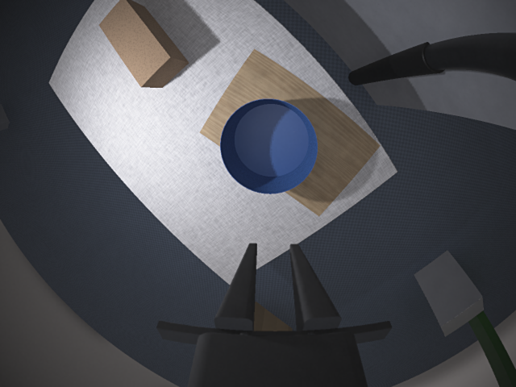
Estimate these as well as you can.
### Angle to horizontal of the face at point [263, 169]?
0°.

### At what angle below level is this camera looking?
66°.

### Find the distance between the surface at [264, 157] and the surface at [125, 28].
49.6 centimetres.

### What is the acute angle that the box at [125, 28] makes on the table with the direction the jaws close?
54°.

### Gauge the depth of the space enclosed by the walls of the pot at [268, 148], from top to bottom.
8.9 centimetres.

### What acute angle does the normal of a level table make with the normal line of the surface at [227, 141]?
82°.

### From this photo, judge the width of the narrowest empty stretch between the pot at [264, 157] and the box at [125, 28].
19.5 centimetres.

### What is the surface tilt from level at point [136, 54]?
0°.

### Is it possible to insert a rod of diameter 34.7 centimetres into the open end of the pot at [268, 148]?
No.

